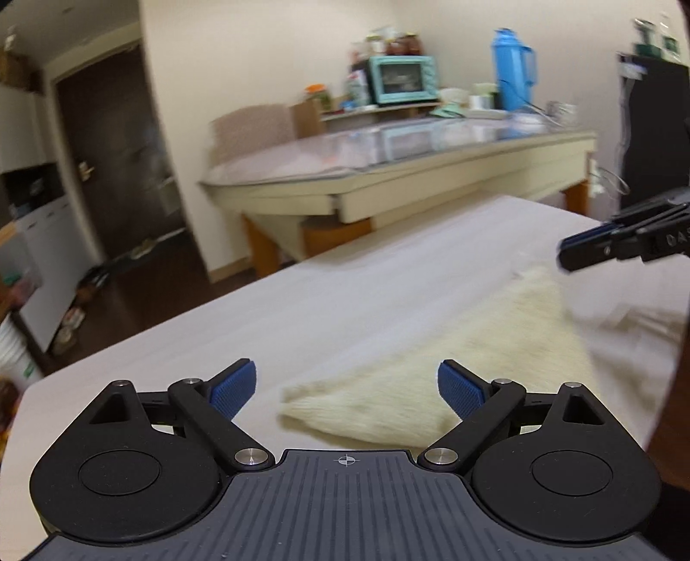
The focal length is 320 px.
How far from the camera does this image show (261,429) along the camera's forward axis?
19.0 centimetres

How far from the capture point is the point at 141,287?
6.630 feet

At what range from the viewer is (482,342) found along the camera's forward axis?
0.197 m

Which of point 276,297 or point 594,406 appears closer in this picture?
point 594,406

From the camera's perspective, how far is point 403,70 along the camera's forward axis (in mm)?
1518

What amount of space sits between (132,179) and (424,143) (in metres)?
2.981

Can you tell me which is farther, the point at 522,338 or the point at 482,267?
the point at 482,267

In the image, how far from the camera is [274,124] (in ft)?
4.945

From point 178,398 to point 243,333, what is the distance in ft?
0.685

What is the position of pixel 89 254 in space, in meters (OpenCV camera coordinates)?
(-2.408, -0.289, 2.341)

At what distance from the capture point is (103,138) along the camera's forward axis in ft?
7.086

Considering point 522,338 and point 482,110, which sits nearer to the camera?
point 522,338

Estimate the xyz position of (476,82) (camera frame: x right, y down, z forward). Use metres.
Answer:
(0.691, -1.069, 1.361)

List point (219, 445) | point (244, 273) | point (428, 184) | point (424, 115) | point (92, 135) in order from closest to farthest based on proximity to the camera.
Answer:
point (219, 445) → point (428, 184) → point (424, 115) → point (244, 273) → point (92, 135)

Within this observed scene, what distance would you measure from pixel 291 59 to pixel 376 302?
1761 mm

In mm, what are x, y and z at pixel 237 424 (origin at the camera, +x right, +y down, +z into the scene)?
(-73, 94, 196)

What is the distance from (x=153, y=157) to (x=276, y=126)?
1751mm

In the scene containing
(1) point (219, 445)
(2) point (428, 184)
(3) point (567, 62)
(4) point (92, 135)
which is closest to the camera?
(1) point (219, 445)

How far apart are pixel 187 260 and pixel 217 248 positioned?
642 millimetres

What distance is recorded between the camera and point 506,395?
3.55 inches

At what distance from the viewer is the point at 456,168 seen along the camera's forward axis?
0.453m

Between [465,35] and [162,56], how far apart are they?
1.593m

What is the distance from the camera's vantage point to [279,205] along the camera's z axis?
0.429m
